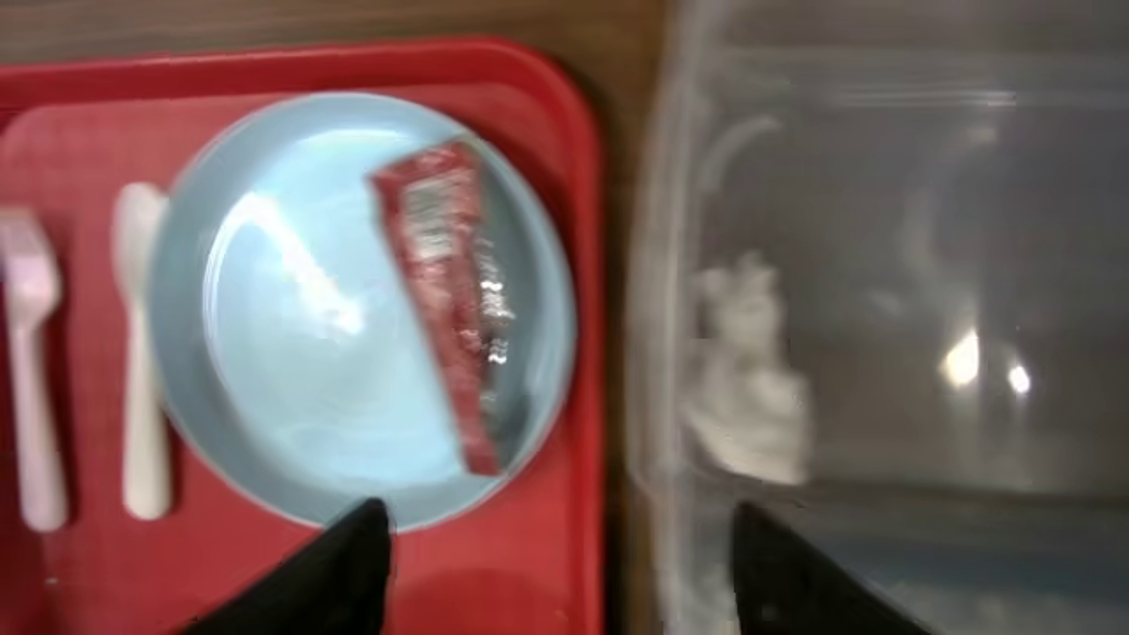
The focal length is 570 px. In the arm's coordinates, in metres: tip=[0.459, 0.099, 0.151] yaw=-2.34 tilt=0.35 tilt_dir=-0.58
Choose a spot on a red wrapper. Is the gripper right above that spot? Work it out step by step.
Red wrapper: pixel (429, 187)
Where the gripper would land: (583, 370)
Offset right in the image ≈ -0.061 m
Offset up in the image ≈ 0.073 m
Image right, in the arm's axes = (cos(yaw), sin(yaw)) = (cos(-2.34), sin(-2.34)) = (-0.696, -0.718)
Image up, in the arm's axes = (-sin(yaw), cos(yaw)) = (0.718, -0.696)
Move = offset right × image right + offset up × image up = -0.061 × (-0.696, -0.718) + 0.073 × (0.718, -0.696) = (0.095, -0.007) m
Goal = tip + move = (0.459, 0.099) + (0.095, -0.007) = (0.554, 0.092) m
Distance to move = √(0.095² + (-0.007)²) = 0.095 m
Lined up (within 0.02 m)? 0.095 ≥ 0.02, so no
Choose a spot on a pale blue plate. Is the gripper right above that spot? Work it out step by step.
Pale blue plate: pixel (307, 403)
Where the gripper would land: (583, 370)
Offset right in the image ≈ -0.125 m
Offset up in the image ≈ -0.020 m
Image right, in the arm's axes = (cos(yaw), sin(yaw)) = (cos(-2.34), sin(-2.34)) = (-0.696, -0.718)
Image up, in the arm's axes = (-sin(yaw), cos(yaw)) = (0.718, -0.696)
Move = offset right × image right + offset up × image up = -0.125 × (-0.696, -0.718) + (-0.020) × (0.718, -0.696) = (0.073, 0.104) m
Goal = tip + move = (0.459, 0.099) + (0.073, 0.104) = (0.532, 0.203) m
Distance to move = √(0.073² + 0.104²) = 0.127 m
Lined up (within 0.02 m)? 0.127 ≥ 0.02, so no
